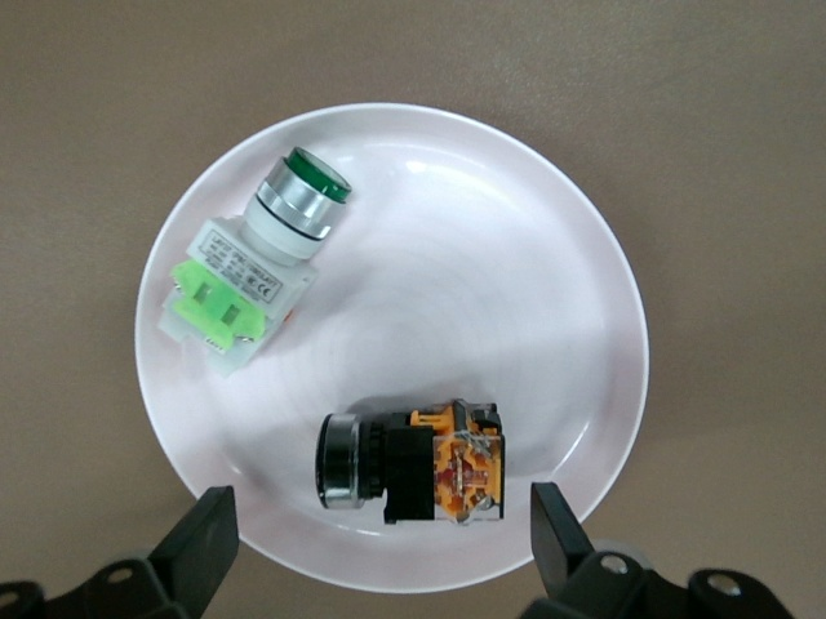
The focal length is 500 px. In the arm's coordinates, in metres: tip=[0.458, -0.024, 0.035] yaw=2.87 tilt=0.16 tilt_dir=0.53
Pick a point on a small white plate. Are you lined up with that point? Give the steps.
Small white plate: pixel (474, 283)
Going straight down, the gripper lands at: (388, 472)
Offset right in the image ≈ 0.030 m
Offset up in the image ≈ 0.063 m
Image right, in the arm's axes = (cos(yaw), sin(yaw)) = (cos(2.87), sin(2.87)) = (-0.963, 0.268)
Image up, in the arm's axes = (-sin(yaw), cos(yaw)) = (-0.268, -0.963)
Move = offset right × image right + offset up × image up = 0.030 × (-0.963, 0.268) + 0.063 × (-0.268, -0.963) = (-0.046, -0.053) m
Goal = tip + move = (0.458, -0.024) + (-0.046, -0.053) = (0.412, -0.077) m
Distance to move = √((-0.046)² + (-0.053)²) = 0.070 m
Lined up (within 0.02 m)? 0.070 ≥ 0.02, so no
